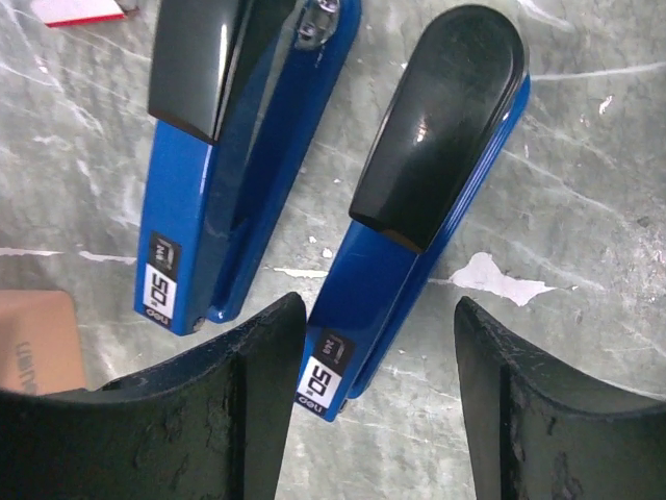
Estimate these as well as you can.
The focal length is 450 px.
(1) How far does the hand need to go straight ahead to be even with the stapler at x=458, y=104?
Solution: Approximately 0.017 metres.
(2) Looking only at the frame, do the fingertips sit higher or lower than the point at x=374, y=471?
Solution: The fingertips are higher in the frame.
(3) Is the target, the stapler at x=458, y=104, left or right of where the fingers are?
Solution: Going by the photo, right.
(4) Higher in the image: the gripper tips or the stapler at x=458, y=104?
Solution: In the image, the stapler at x=458, y=104 appears higher than the gripper tips.
